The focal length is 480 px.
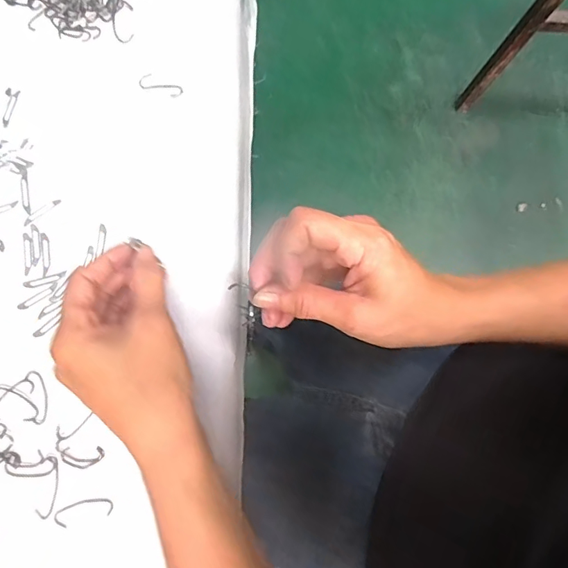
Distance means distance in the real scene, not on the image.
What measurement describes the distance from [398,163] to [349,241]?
101.9 cm

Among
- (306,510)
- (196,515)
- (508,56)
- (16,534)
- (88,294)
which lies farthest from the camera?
(508,56)

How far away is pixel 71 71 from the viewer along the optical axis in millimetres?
382

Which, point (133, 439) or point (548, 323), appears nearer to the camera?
point (133, 439)

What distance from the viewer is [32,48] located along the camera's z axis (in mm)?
382

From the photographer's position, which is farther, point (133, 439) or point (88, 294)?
point (88, 294)

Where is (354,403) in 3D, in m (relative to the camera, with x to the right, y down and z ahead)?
(0.058, 0.100, 0.404)

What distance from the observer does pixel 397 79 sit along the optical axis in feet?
4.21

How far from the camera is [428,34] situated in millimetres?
1313

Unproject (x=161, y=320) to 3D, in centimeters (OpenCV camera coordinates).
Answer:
(-6.4, 1.9, 24.7)

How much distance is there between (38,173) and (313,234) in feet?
0.80

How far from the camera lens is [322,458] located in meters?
0.39

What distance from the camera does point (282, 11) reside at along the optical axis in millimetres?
1250

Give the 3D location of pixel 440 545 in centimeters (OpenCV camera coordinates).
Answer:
(9.7, 16.3, 30.5)

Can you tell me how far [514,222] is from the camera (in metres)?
1.20

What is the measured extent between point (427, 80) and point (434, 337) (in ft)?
3.93

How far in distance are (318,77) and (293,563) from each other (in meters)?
1.14

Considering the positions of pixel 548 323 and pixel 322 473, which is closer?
pixel 548 323

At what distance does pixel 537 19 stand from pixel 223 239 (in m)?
0.90

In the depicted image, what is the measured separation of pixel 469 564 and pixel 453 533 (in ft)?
0.06

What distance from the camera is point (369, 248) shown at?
25.1cm

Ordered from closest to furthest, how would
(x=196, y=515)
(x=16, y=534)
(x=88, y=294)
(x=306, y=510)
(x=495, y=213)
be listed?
(x=196, y=515) < (x=88, y=294) < (x=16, y=534) < (x=306, y=510) < (x=495, y=213)

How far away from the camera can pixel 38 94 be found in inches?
14.78
